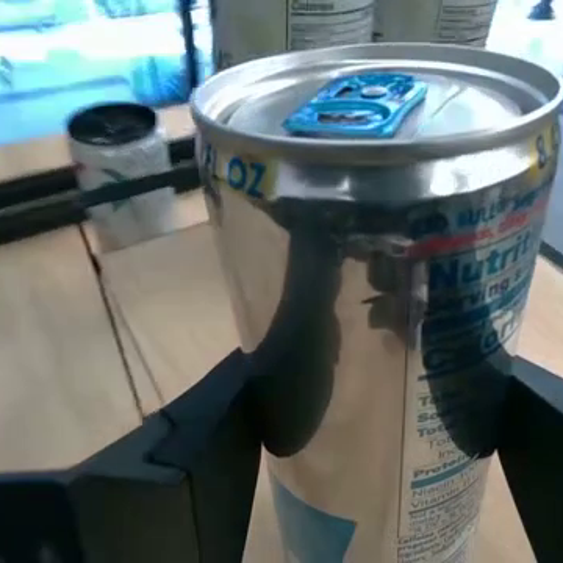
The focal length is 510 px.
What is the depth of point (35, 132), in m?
2.137
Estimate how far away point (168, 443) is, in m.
0.064
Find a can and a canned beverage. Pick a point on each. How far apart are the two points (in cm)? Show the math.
Can: pixel (261, 28), depth ≈ 15.3 cm
Canned beverage: pixel (380, 146), depth ≈ 5.6 cm
Gap across the image ≈ 6.8 cm
Depth gap = 15.3 - 5.6 = 9.7 cm
Distance = √(gap across the image² + depth gap²) = √(6.8² + 9.7²) = 11.8 cm
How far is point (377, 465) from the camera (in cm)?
8.0
